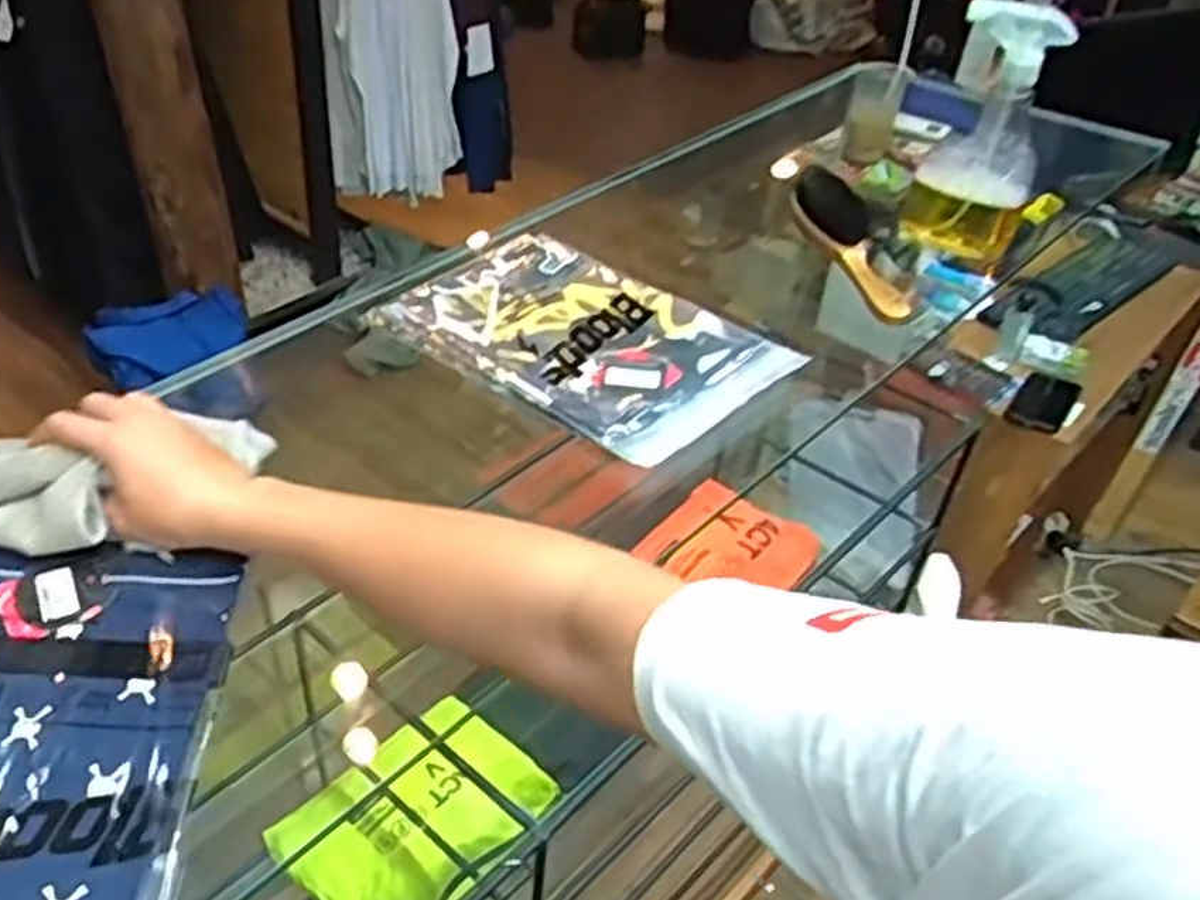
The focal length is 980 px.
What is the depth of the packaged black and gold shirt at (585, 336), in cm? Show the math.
Edges: (365, 317), (807, 361)
Physical size parallel to the image plane ≈ 37.2 cm
Apparent size = √((807 − 365)² + (361 − 317)²) = 444 px
Distance from the camera = focal length × physical size / apparent size = 980 × 37.2 / 444 = 82.1 cm
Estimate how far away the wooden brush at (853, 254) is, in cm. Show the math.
Edges: (799, 171), (913, 313)
Physical size parallel to the image plane ≈ 17.2 cm
Apparent size = √((913 − 799)² + (313 − 171)²) = 182 px
Distance from the camera = focal length × physical size / apparent size = 980 × 17.2 / 182 = 92.6 cm
